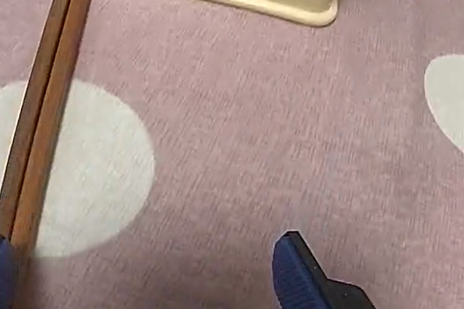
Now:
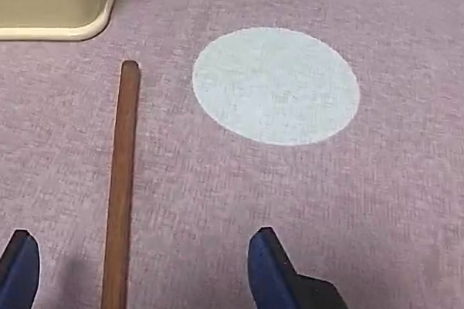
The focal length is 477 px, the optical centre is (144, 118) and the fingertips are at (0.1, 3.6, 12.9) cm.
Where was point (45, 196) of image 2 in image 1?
[312, 191]
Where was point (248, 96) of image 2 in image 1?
out of view
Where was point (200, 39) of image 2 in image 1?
[423, 55]
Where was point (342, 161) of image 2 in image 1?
out of view
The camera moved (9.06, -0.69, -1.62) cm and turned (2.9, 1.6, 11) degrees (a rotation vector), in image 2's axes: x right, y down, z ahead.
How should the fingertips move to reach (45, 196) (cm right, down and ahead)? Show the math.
Match in image 1: (312, 191)
Lens distortion: large, but it has little effect on this depth
Corrected for the turn = (312, 191) rotated by (-2.9, -1.6, -11) degrees = (311, 183)
Disparity in x = 311 − 45 = 266 px
Pixels from centre = 311 − 144 = 167 px
Depth = (focal length × move right − pixels from centre × move ahead) ÷ disparity = (477 × 9.06 − 167 × (-1.62)) ÷ 266 = (4321.62 − (-270.54)) ÷ 266 = 4592.16 ÷ 266 = 17.3 cm
Right of the camera = (x − centre x) × depth ÷ focal length = (45 − 144) × 17.3 ÷ 477 = -3.6 cm
Down from the camera = (y − centre y) × depth ÷ focal length = (196 − 118) × 17.3 ÷ 477 = 2.8 cm
Offset = (right, down, depth) − fingertips = (-3.6, 2.8, 17.3) − (0.1, 3.6, 12.9) = (-3.7, -0.8, 4.4) cm
Between the fingers? no
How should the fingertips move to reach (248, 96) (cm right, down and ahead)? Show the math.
Match in image 1: out of view, so can't triangulate
Depth by eye ≈ 18.8 cm
Right of the camera = (x − centre x) × depth ÷ focal length = (248 − 144) × 18.8 ÷ 477 = 4.1 cm
Down from the camera = (y − centre y) × depth ÷ focal length = (96 − 118) × 18.8 ÷ 477 = -0.9 cm
Offset = (right, down, depth) − fingertips = (4.1, -0.9, 18.8) − (0.1, 3.6, 12.9) = (4.0, -4.5, 5.9) cm
Between the fingers? no
